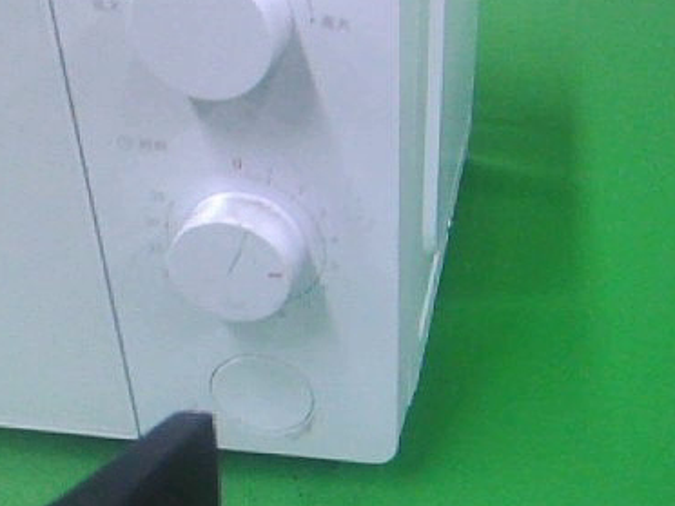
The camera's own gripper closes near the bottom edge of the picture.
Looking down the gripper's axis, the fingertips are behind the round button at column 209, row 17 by 131 mm.
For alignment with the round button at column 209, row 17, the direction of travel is left.
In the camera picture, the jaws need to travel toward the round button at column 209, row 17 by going up.
